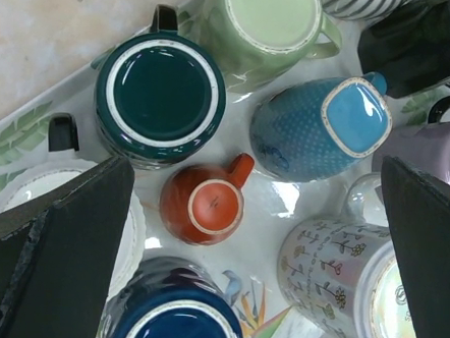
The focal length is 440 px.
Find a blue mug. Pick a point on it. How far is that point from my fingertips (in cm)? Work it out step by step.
Where the fingertips would meet: pixel (254, 168), depth ~ 14.9 cm
Blue mug: pixel (321, 125), depth ~ 29.1 cm
Ahead = object depth - fingertip depth = 29.1 - 14.9 = 14.2 cm
Right of the fingertips ~ 4.4 cm
Down from the fingertips ~ -1.0 cm
Distance = sqrt(ahead**2 + right**2 + down**2) = sqrt(14.2**2 + 4.4**2 + (-1.0)**2) = 14.9 cm
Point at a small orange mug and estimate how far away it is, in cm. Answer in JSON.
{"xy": [201, 194], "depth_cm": 30.3}
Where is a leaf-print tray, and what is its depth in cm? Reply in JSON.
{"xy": [8, 149], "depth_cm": 31.8}
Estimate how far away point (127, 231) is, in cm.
24.5
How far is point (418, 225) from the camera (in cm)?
11.4
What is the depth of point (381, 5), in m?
0.368
